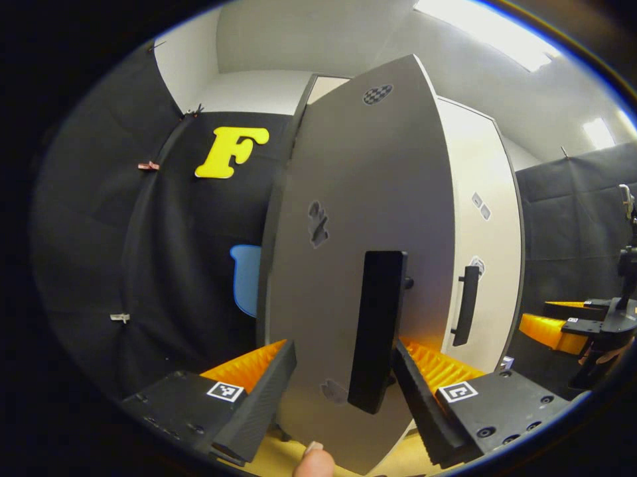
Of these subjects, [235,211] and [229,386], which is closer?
[229,386]

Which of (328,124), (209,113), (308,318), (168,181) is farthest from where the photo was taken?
(209,113)

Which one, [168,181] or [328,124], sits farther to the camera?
[168,181]

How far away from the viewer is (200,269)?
0.748 metres

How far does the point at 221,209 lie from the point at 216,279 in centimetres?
31.9

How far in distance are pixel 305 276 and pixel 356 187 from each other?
128 millimetres

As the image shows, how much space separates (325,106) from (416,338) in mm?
390

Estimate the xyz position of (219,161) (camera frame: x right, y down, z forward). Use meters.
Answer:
(-0.441, -0.376, 0.802)

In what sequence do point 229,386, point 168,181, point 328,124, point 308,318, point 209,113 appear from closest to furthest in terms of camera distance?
point 229,386 → point 308,318 → point 328,124 → point 168,181 → point 209,113

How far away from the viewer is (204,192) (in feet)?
2.546

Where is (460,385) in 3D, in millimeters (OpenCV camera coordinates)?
(57, 72, 53)

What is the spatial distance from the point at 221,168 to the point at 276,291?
755 mm

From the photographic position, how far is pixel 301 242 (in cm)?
26.2

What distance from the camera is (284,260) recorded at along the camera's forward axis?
11.32 inches

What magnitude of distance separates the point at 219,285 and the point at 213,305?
0.095m

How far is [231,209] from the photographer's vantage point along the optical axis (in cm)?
80.0

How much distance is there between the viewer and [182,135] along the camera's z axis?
764 mm

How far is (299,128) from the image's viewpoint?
0.355m

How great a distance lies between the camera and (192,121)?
79.1 cm

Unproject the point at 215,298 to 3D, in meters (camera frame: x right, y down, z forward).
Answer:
(-0.418, 0.267, 0.752)

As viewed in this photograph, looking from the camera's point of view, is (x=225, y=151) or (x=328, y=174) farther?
(x=225, y=151)

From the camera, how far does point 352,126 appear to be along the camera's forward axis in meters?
0.230

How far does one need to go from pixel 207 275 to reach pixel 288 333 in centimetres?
64.0
